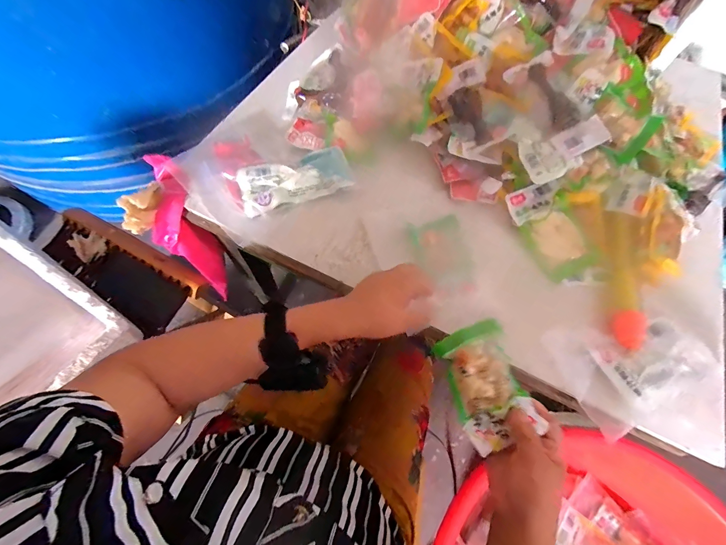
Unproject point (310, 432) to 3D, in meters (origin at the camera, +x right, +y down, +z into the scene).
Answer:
(-0.076, 0.230, 0.454)

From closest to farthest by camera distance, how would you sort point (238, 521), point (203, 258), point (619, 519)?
point (238, 521) → point (203, 258) → point (619, 519)

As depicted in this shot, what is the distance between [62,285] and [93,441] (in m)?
0.381

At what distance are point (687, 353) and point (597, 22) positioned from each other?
0.474 m

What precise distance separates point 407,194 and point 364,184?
0.218ft

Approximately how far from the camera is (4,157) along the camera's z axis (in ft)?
2.360

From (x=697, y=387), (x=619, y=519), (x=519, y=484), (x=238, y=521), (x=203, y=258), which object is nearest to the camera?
(x=238, y=521)

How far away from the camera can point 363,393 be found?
512 mm

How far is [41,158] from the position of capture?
27.72 inches

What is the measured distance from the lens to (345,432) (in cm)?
47.7

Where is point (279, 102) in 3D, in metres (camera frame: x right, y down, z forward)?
(-0.146, -0.299, 0.555)

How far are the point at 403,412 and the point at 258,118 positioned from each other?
20.71 inches

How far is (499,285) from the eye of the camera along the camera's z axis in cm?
42.9

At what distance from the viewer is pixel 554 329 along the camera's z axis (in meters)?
0.398

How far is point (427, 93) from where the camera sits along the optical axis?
1.642 feet

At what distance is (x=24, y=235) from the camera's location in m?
0.939

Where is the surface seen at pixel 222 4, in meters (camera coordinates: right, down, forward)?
(-0.319, -0.605, 0.714)

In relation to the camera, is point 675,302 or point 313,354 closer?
point 313,354

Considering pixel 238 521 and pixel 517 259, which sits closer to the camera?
pixel 238 521

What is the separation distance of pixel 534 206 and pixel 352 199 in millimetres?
268

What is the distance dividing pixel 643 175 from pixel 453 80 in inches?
12.27

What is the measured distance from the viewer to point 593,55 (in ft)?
1.523
